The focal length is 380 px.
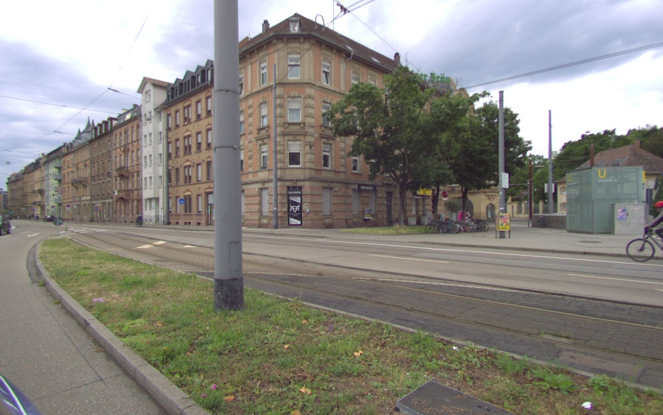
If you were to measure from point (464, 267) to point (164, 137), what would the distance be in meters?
44.9

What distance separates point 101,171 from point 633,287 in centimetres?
7388

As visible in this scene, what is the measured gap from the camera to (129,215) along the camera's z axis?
180 feet

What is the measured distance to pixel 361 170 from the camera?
35.9 metres

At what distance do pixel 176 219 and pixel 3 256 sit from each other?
1161 inches

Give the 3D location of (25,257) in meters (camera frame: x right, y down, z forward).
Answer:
(-11.47, 1.84, 13.69)

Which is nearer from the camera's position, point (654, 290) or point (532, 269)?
point (654, 290)

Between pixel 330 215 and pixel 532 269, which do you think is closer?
pixel 532 269

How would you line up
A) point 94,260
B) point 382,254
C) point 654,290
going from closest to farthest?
point 654,290 < point 94,260 < point 382,254

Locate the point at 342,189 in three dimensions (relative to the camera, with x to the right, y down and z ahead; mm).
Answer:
(924, -1564, 33623)

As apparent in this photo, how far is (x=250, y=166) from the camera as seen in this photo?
109 feet

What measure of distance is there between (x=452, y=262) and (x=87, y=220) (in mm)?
77280

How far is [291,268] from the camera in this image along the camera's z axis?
10.2 meters

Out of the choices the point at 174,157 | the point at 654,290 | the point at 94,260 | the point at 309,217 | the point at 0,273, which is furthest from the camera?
the point at 174,157

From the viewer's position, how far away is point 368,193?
120 feet

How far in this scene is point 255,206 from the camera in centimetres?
3295

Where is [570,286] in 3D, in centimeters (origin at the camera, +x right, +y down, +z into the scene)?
(468, 150, 766)

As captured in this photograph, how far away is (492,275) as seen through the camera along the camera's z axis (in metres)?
9.06

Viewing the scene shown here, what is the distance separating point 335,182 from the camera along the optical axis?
32.7 meters

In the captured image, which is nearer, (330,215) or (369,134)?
(369,134)

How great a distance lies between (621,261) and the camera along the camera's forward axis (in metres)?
12.0

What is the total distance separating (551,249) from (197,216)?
3436 centimetres

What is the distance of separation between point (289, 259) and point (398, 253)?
178 inches
